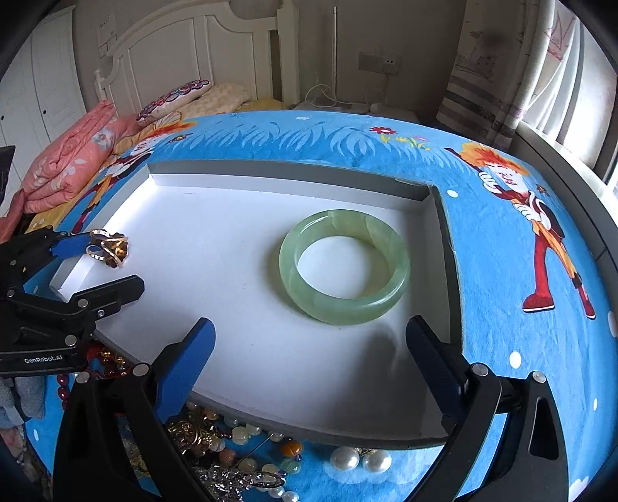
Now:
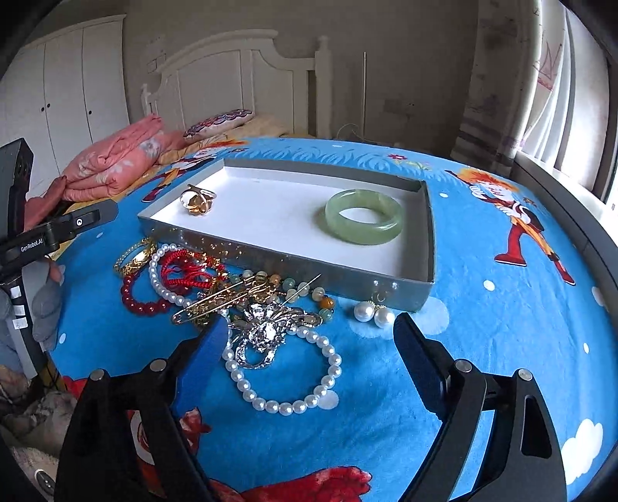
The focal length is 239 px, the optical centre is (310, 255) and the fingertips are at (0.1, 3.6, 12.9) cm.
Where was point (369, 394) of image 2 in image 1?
out of view
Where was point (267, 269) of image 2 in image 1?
[196, 400]
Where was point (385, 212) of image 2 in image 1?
[378, 247]
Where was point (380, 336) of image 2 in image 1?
[366, 481]
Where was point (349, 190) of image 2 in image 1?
[319, 214]
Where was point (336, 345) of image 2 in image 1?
[309, 498]
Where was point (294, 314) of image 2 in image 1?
[246, 475]
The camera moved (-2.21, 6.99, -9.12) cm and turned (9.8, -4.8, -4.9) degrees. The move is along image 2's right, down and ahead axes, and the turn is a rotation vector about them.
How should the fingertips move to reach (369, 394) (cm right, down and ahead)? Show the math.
In image 1: out of view, so can't triangulate
Estimated depth ≈ 11.4 cm
Right of the camera ≈ 3.3 cm
Down from the camera ≈ 7.8 cm
Offset = (right, down, depth) − fingertips = (3.3, 7.8, 11.4) − (0.1, 3.6, 12.9) = (3.2, 4.2, -1.5) cm
Would closing now pinch that exact spot? no
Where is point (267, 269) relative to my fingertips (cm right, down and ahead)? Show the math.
In image 1: (196, 400)
Lens distortion: too large to triangulate
Estimated depth ≈ 17.6 cm
Right of the camera = (x − centre x) × depth / focal length = (267 − 310) × 17.6 / 239 = -3.2 cm
Down from the camera = (y − centre y) × depth / focal length = (269 − 255) × 17.6 / 239 = 1.0 cm
Offset = (right, down, depth) − fingertips = (-3.2, 1.0, 17.6) − (0.1, 3.6, 12.9) = (-3.3, -2.6, 4.7) cm
Would closing now pinch that exact spot? no
